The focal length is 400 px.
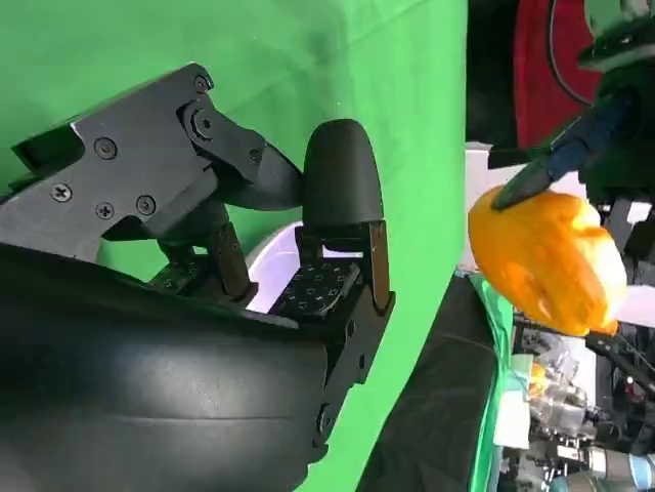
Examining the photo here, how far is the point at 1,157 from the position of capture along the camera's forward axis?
0.15 meters

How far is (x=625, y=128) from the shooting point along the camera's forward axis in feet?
0.78

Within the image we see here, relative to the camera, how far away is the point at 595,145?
236 mm

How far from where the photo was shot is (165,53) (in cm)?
19.3
